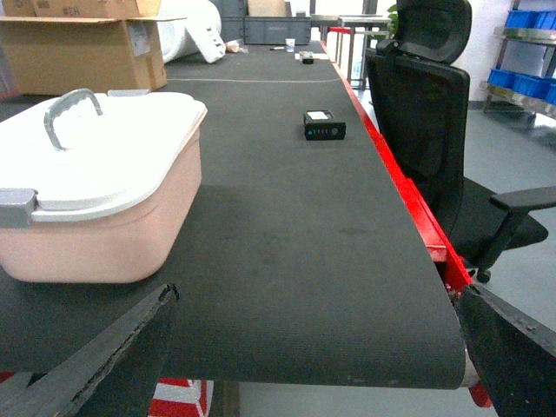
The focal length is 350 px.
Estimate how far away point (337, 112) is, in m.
1.069
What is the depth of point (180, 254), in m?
0.465
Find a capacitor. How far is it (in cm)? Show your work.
Pixel: (325, 123)
Edge pixels: (304, 125), (345, 125)
Apparent size = 345 - 304 = 41 px
Actual size ≈ 10.0 cm
Distance = focal length * actual size / apparent size = 350 * 10.0 / 41 = 85.4 cm
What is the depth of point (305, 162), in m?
0.742
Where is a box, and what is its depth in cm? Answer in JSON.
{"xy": [96, 247], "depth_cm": 36.2}
